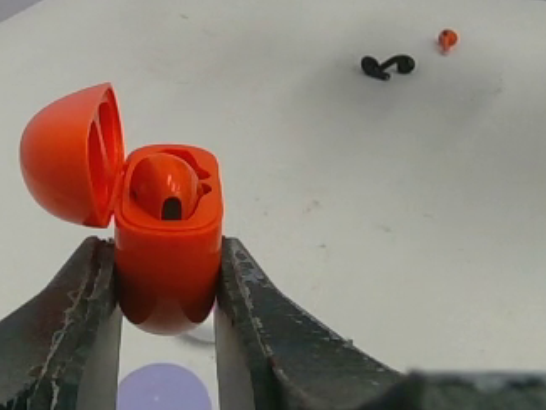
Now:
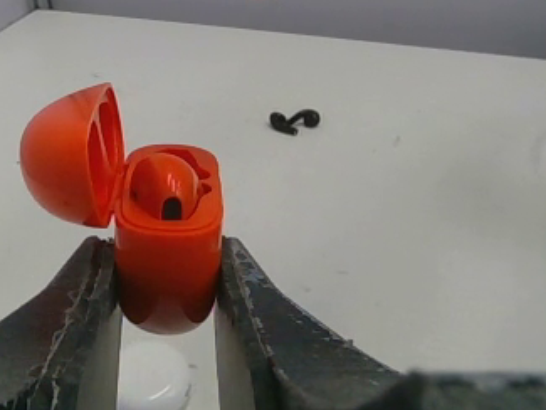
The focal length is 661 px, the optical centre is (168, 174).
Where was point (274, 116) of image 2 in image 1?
[366, 61]
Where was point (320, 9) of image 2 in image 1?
out of view
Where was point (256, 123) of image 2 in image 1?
[345, 67]
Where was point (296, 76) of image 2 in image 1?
[393, 23]
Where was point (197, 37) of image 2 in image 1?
out of view
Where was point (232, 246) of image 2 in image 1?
on the gripper
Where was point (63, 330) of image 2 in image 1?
on the gripper
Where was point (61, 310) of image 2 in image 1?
on the gripper
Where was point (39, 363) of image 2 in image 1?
on the gripper
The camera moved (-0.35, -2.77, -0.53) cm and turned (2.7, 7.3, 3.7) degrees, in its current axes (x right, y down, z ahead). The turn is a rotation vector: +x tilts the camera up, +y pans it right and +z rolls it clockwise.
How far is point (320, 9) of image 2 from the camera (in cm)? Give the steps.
In image 1: out of view, so can't triangulate
Depth by eye ≈ 78.9 cm
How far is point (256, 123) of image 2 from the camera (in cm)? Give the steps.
In image 1: (345, 67)
Lens distortion: small
Corrected for the turn = (345, 67) rotated by (-2.7, -7.3, -3.7) degrees = (250, 93)
Shift in y = 93 − 123 = -30 px
Pixels from centre = 93 − 174 = -81 px
Depth = (focal length × move down − pixels from centre × move ahead) / shift = (661 × (-2.77) − (-81) × (-0.53)) / (-30) = (-1830.97 − 42.93) / (-30) = -1873.9 / (-30) = 62.5 cm
